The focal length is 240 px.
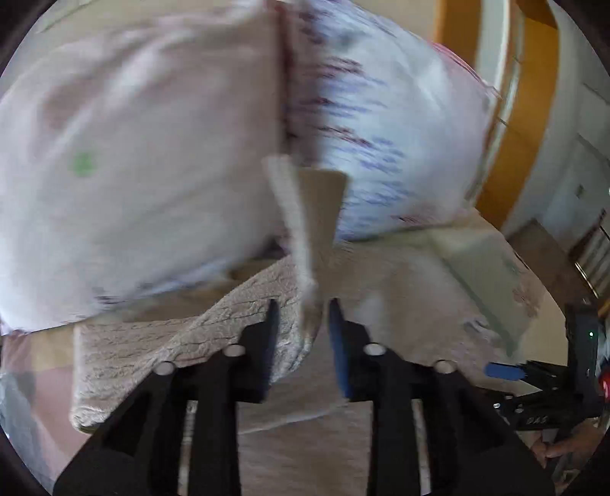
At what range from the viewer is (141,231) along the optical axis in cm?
19.4

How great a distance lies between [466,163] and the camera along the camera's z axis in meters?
0.31

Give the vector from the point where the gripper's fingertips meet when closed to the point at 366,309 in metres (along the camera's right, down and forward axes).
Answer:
(0.072, 0.031, 0.127)

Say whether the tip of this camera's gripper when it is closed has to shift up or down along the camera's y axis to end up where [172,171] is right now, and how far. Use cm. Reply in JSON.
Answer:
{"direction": "up", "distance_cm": 11.0}

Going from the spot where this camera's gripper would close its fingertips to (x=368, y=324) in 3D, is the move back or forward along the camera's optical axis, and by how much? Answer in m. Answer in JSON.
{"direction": "forward", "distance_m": 0.113}

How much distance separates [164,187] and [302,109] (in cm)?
15.9

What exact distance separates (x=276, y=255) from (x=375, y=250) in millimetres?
145

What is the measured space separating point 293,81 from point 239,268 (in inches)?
8.57

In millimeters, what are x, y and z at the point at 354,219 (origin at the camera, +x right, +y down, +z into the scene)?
(73, -47, 331)

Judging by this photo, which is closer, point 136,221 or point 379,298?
point 136,221

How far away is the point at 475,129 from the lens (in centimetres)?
27.2

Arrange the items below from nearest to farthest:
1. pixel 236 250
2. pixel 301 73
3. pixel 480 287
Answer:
pixel 301 73 < pixel 236 250 < pixel 480 287

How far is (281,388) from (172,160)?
0.23 metres

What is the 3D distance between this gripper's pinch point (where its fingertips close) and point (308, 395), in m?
0.11

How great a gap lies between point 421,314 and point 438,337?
0.121ft

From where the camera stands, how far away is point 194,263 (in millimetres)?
244

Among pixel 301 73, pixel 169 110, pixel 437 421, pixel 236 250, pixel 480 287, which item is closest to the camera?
pixel 437 421

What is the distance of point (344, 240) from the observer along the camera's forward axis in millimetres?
340

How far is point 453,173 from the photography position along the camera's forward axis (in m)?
0.32

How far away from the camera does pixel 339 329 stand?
0.305 feet

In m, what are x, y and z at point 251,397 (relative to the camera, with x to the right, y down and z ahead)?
(-0.017, 0.048, 0.065)

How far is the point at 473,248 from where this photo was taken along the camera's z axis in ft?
1.26

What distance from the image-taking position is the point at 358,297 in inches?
10.60

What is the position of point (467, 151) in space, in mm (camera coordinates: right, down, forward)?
(275, -168, 296)

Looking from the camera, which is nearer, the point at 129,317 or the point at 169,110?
the point at 169,110

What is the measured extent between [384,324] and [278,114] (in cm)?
25.1

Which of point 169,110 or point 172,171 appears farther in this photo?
point 172,171
